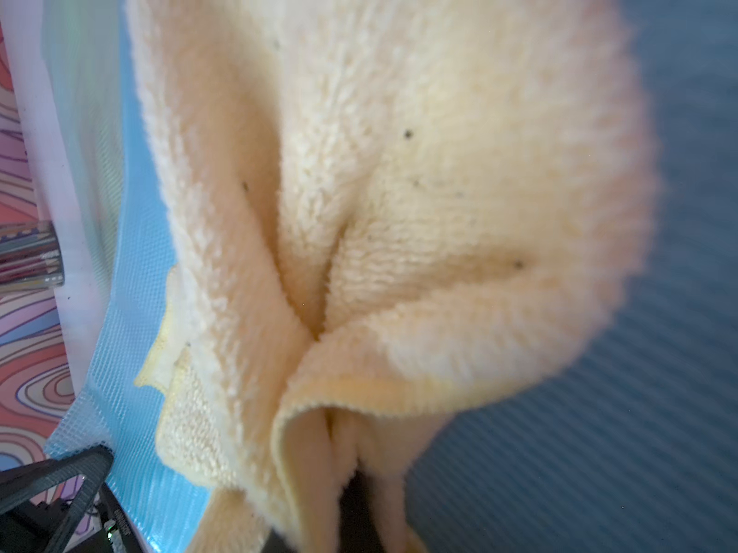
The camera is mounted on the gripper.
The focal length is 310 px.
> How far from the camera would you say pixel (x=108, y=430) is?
It's 0.187m away.
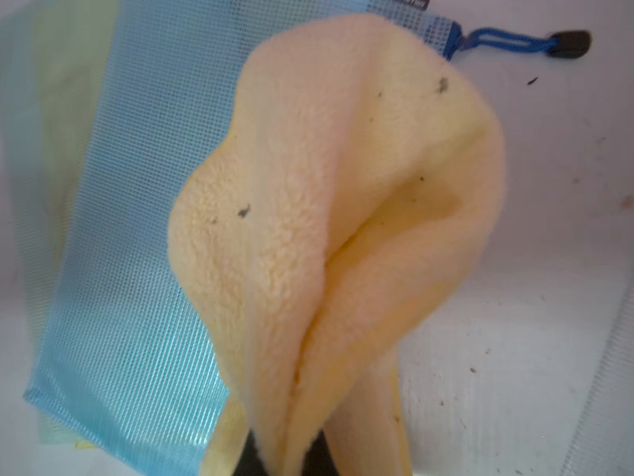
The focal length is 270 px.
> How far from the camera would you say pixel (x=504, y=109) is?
It's 0.175m away.
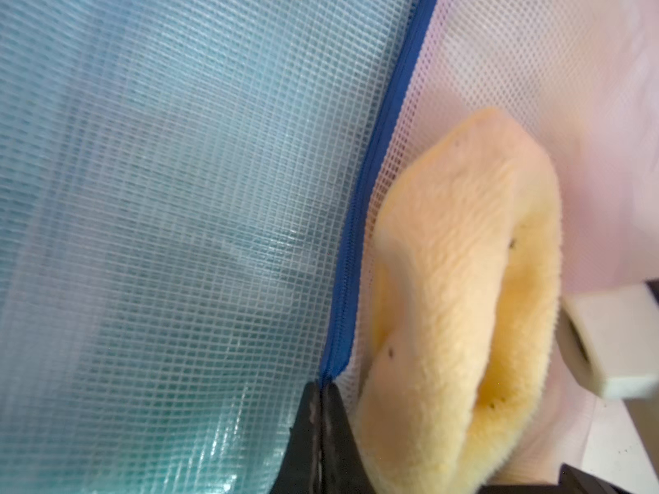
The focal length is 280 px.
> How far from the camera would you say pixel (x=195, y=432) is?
It's 0.100m away.
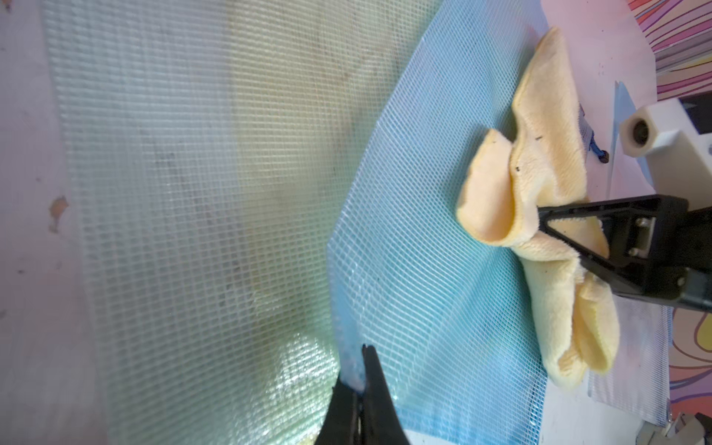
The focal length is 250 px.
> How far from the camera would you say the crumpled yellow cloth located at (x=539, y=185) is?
It's 0.178m away.
